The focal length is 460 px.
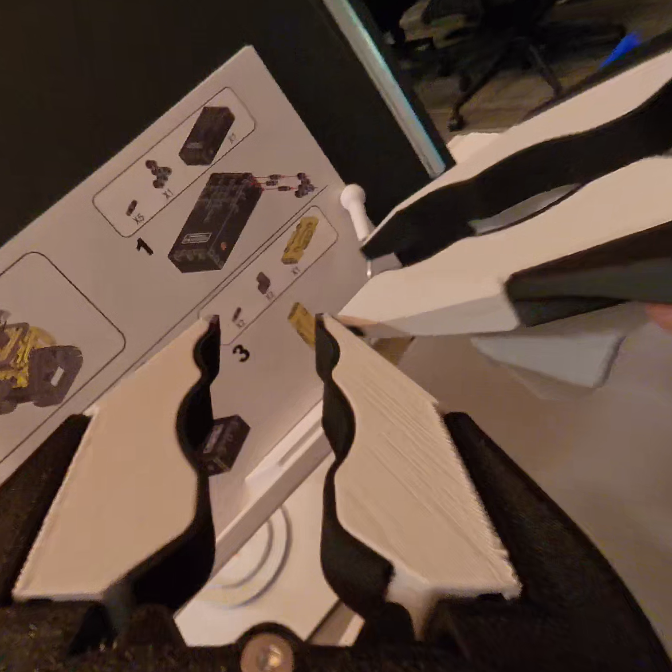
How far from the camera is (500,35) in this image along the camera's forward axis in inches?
88.47

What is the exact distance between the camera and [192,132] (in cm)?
18.1

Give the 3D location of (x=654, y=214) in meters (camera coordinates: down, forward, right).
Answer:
(-0.023, 0.101, 0.059)

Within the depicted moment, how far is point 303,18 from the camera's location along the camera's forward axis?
0.680ft

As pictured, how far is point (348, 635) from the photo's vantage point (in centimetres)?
26.4

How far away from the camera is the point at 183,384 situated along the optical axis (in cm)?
9.8

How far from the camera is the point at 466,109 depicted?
7.641 ft

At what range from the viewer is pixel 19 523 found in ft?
0.205

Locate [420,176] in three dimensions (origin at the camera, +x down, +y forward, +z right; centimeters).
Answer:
(-7.6, 24.0, 3.6)

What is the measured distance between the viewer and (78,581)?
0.056 m

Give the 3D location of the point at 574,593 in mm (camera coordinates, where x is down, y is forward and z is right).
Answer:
(35, 66, 31)

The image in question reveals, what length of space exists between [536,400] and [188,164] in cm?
27.0

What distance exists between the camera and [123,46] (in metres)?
0.170
